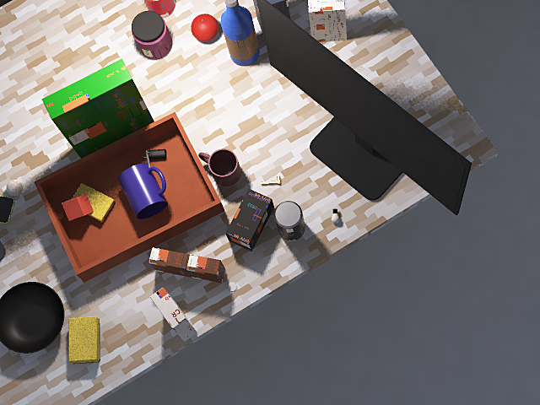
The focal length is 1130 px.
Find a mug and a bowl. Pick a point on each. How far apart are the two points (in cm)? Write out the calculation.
Mug: pixel (143, 190), depth: about 268.1 cm
Bowl: pixel (30, 317), depth: about 269.9 cm
Offset in the image plane: about 40.9 cm
Depth offset = 269.9 - 268.1 = 1.8 cm
Straight-line distance = sqrt(offset in the image plane^2 + depth offset^2) = sqrt(40.9^2 + 1.8^2) = 40.9 cm
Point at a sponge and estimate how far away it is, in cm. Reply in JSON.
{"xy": [96, 202], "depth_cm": 274.4}
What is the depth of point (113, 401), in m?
3.413
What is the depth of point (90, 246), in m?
2.738
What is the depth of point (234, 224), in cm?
265.3
